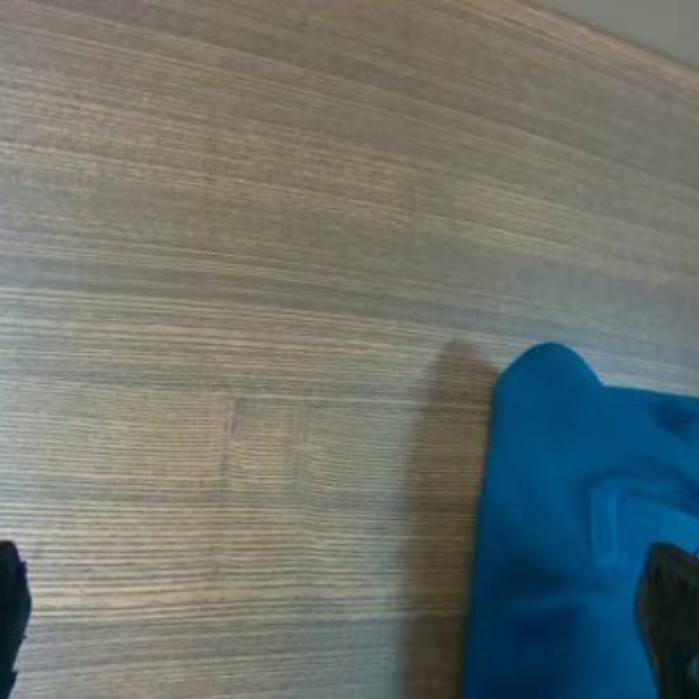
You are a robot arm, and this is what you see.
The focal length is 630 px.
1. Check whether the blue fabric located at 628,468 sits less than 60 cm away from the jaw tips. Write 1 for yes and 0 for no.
1
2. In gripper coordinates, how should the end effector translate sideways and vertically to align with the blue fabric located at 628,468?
right: 15.3 cm and down: 12.8 cm
